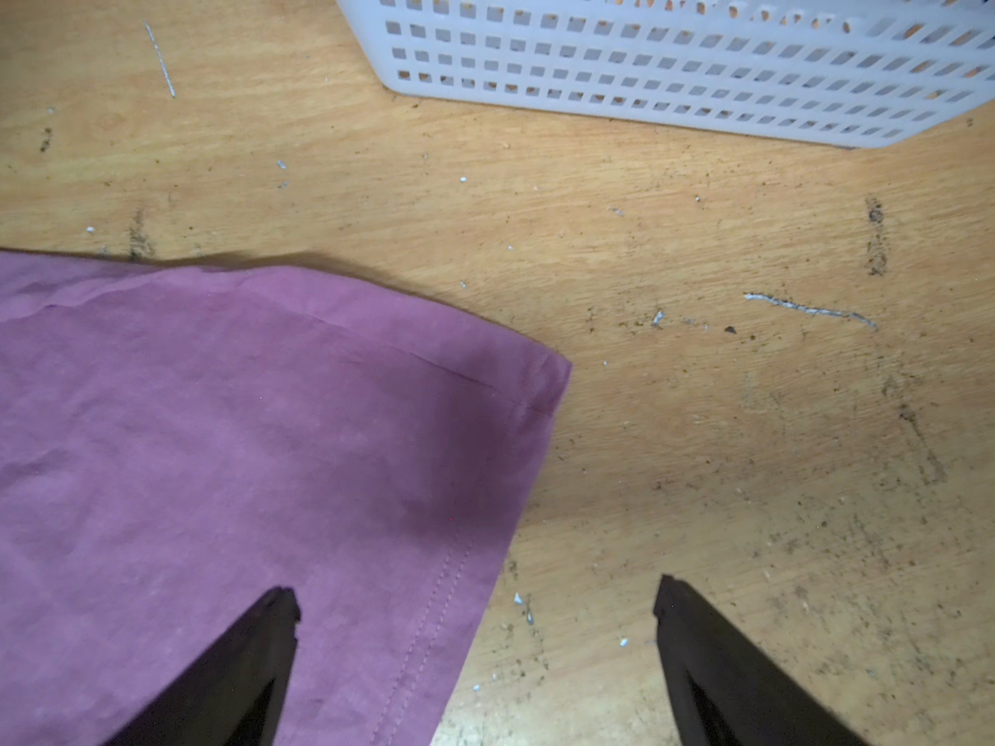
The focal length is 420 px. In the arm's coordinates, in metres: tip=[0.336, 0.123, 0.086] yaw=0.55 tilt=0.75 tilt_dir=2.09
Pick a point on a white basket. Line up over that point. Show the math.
White basket: at (854, 73)
Where the gripper would land: (459, 563)
Error right in the picture ~ 0.158 m
Error up in the picture ~ 0.180 m
Picture right, in the arm's axes = (cos(yaw), sin(yaw)) = (cos(0.55), sin(0.55)) = (0.853, 0.523)
Picture up, in the arm's axes = (-sin(yaw), cos(yaw)) = (-0.523, 0.853)
Move = error right * picture right + error up * picture up = 0.158 * (0.853, 0.523) + 0.180 * (-0.523, 0.853) = (0.041, 0.236) m
Target = tip + move = (0.336, 0.123) + (0.041, 0.236) = (0.377, 0.359) m
Distance to move = sqrt(0.041**2 + 0.236**2) = 0.240 m
Lined up to begin with (within 0.02 m)? 0.240 >= 0.02, so no
